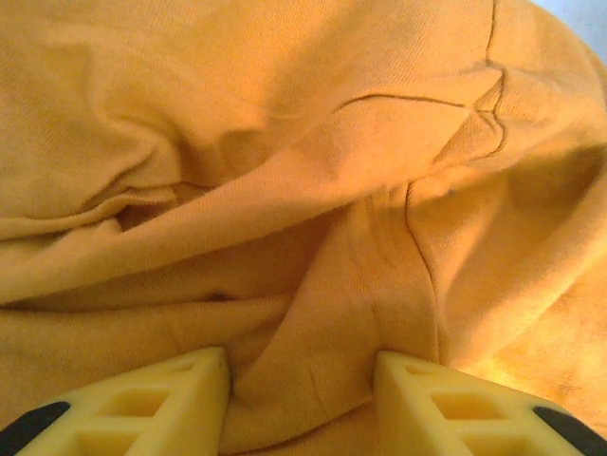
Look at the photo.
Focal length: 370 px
1. how far away is the t-shirt at (284, 171) from point (491, 74)
About 5.4 centimeters.
2. Estimate the distance that separates point (271, 417) and point (273, 306).
Best guess: 2.7 centimeters.
3. Give me the direct distance from point (540, 137) to point (80, 382).
It's about 12.4 centimeters.
